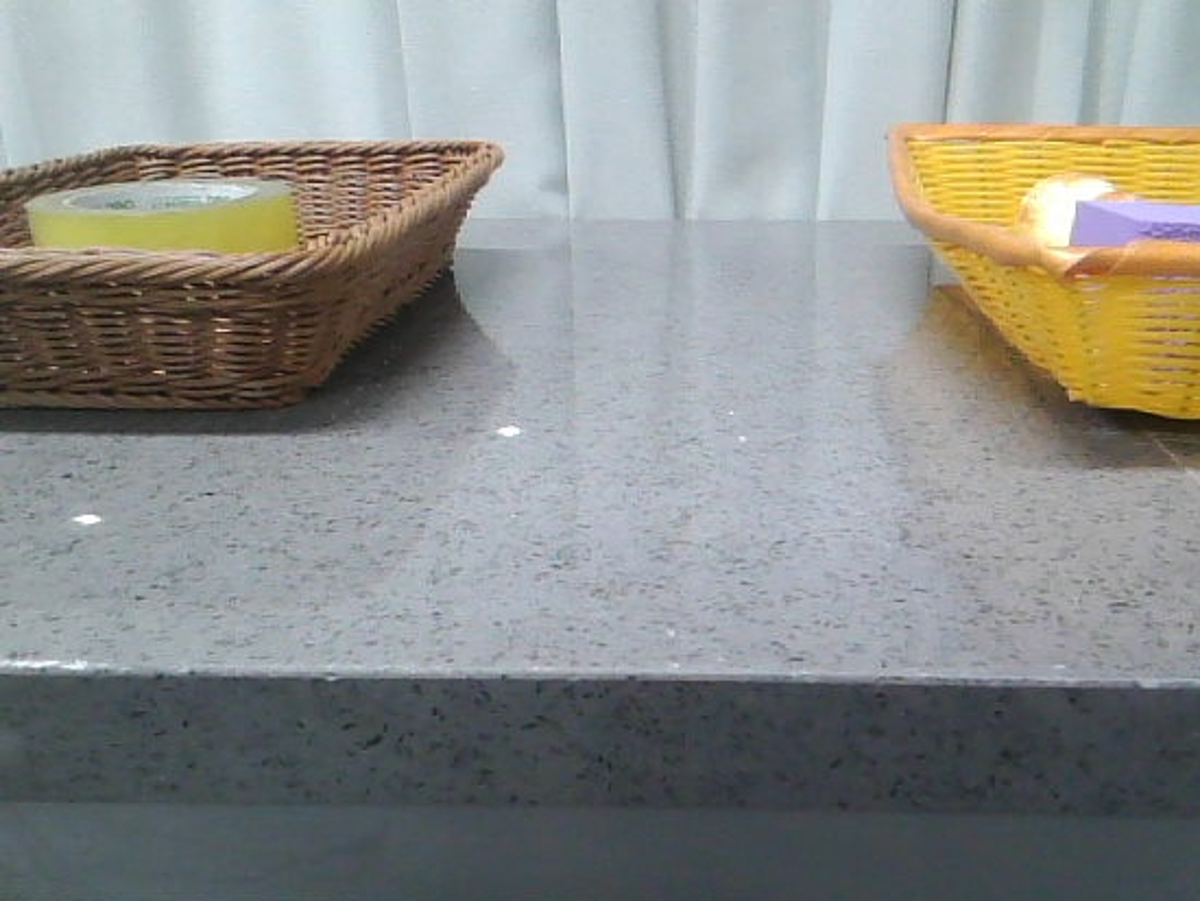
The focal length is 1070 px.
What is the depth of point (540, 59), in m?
0.799
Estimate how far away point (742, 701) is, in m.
0.252
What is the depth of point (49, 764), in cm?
26.3
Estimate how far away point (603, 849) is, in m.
0.295
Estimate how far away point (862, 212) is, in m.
0.829
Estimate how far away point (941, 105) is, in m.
0.797
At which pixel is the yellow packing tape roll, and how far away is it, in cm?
(153, 214), 52.6 cm
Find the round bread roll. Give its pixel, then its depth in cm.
(1048, 210), 58.7 cm
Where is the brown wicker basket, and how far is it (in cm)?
(81, 328), 38.1 cm
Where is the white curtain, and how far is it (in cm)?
(592, 110), 79.8 cm
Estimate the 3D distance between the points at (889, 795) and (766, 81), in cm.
67.0
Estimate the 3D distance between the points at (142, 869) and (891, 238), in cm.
69.2
